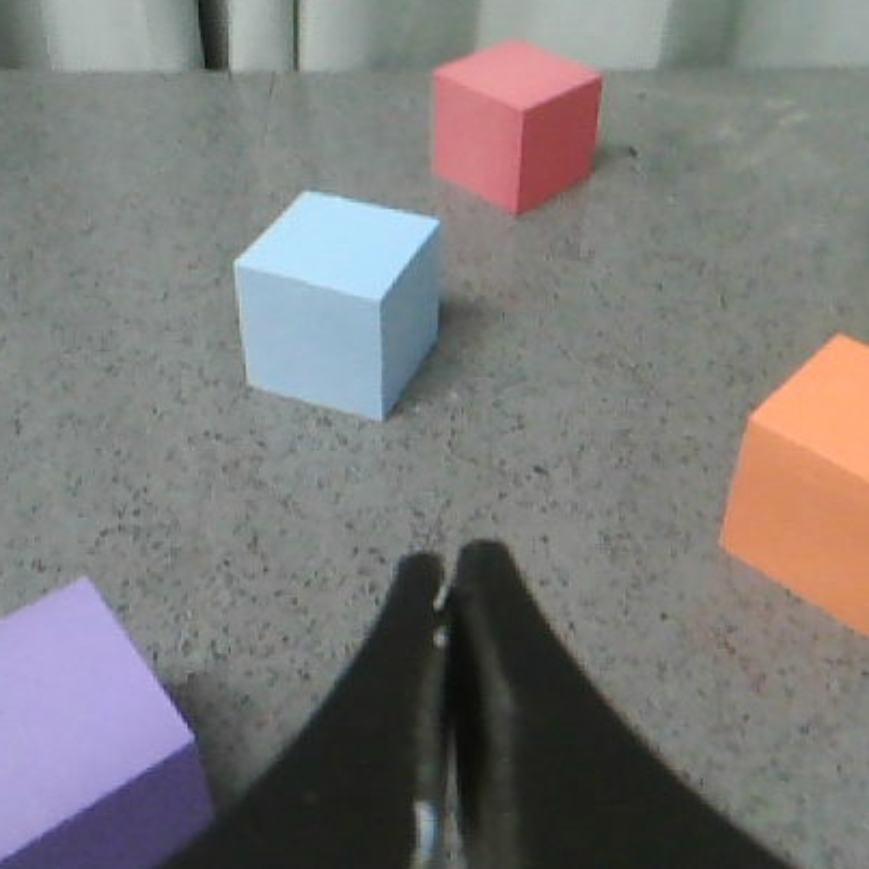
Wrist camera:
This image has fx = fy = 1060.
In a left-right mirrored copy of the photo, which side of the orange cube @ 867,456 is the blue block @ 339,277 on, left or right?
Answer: right
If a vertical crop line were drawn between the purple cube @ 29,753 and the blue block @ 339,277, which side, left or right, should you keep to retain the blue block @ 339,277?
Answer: right
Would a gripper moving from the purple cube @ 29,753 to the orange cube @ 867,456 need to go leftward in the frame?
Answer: no
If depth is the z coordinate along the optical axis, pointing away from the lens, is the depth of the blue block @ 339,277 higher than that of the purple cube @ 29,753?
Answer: yes
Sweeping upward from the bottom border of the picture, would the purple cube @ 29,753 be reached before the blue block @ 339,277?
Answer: yes
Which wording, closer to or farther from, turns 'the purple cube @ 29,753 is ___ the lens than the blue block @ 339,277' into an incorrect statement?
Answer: farther from
